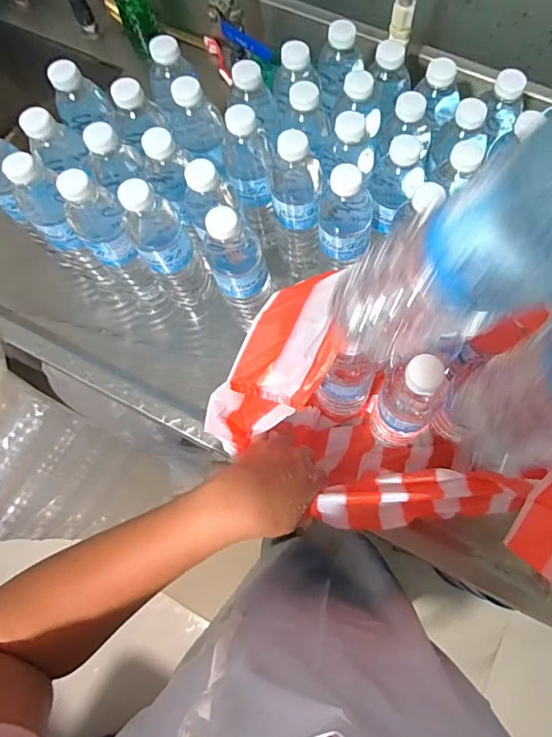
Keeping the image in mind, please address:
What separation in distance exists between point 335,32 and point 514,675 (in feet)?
6.389

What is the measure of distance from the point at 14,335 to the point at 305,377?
1.569 feet

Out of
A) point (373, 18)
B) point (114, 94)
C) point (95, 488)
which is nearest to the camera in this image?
point (114, 94)

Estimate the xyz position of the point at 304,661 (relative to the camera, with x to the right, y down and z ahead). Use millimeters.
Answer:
(20, 190, 293)

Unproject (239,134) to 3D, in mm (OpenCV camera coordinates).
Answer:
(-36, -247, 479)

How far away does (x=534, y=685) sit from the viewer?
1460 mm

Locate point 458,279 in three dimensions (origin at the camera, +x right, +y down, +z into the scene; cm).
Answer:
(7.1, -3.5, 16.6)

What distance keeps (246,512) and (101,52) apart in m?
0.920

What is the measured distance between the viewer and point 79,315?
2.082 ft

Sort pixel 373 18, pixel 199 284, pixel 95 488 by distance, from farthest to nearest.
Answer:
pixel 95 488, pixel 373 18, pixel 199 284

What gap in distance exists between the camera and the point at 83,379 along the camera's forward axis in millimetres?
597

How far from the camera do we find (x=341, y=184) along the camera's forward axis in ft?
1.436

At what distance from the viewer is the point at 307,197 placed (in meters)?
0.497

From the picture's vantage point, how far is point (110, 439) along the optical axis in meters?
0.895

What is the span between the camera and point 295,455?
40.6 centimetres

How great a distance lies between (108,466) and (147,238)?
57.2 cm

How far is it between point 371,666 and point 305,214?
1.425ft

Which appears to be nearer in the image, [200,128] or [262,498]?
[262,498]

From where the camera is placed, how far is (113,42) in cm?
86.4

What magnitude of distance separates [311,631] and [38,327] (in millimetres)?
520

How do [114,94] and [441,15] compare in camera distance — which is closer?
[114,94]

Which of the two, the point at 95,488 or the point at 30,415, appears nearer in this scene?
the point at 30,415

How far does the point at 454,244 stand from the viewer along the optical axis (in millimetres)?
163
